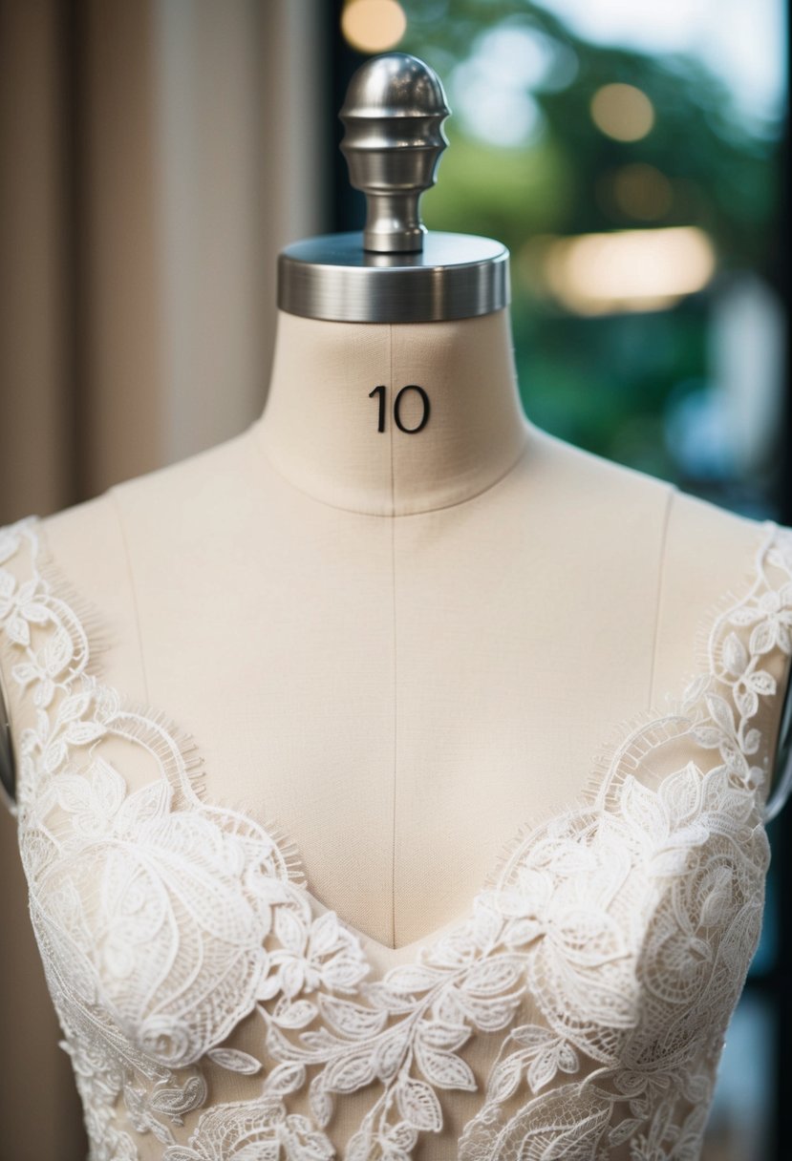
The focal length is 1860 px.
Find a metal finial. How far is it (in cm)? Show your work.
Pixel: (393, 145)
Edges: (393, 252), (395, 52)
Size in the image = sqrt((395 - 393)^2 + (252 - 52)^2) = 200 px
Physical size ≈ 8.9 cm
Depth = focal length * physical size / size in the image = 1860 * 8.9 / 200 = 82.8 cm
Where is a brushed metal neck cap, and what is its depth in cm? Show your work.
Pixel: (394, 221)
Edges: (392, 322), (396, 52)
Size in the image = sqrt((396 - 392)^2 + (322 - 52)^2) = 270 px
Physical size ≈ 12.2 cm
Depth = focal length * physical size / size in the image = 1860 * 12.2 / 270 = 84.0 cm
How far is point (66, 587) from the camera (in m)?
0.87
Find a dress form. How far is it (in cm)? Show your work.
Pixel: (398, 608)
Edges: (79, 591), (695, 626)
Size in the image = sqrt((695 - 79)^2 + (626 - 591)^2) = 617 px
Physical size ≈ 28.4 cm
Depth = focal length * physical size / size in the image = 1860 * 28.4 / 617 = 85.6 cm
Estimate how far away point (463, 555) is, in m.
0.87
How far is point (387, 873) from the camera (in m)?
0.81
